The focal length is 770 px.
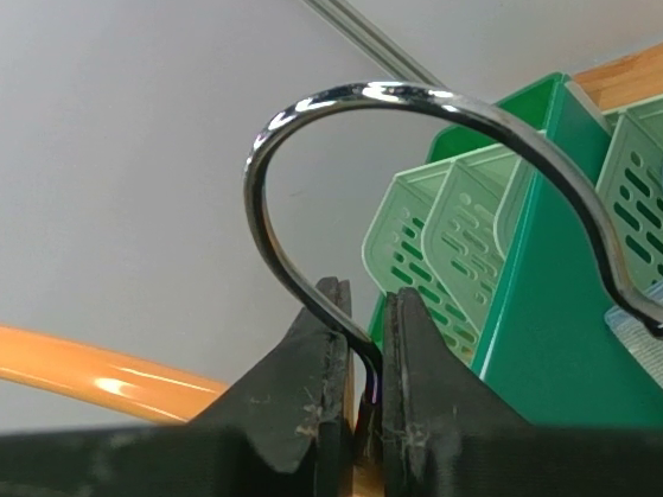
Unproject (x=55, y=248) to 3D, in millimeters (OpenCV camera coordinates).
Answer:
(-327, -1, 927)

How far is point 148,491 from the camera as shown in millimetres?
34

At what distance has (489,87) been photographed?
116.9cm

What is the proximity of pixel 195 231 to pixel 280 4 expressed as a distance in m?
0.366

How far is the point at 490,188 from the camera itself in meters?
0.584

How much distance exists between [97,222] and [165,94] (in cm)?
19.3

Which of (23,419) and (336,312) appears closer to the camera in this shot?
(336,312)

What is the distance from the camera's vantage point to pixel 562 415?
0.380 meters

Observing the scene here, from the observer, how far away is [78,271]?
36.90 inches

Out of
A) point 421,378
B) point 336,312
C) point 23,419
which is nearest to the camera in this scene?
point 421,378

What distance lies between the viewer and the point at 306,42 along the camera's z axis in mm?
1131

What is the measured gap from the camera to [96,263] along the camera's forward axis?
95.0cm

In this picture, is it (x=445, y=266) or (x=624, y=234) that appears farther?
(x=445, y=266)

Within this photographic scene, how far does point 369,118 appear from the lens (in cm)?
117.8

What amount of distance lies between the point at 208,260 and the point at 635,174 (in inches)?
26.68

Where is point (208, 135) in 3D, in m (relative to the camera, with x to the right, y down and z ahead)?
(-0.165, -0.153, 1.040)

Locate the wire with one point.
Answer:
[339, 320]

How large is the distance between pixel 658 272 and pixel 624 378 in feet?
0.242
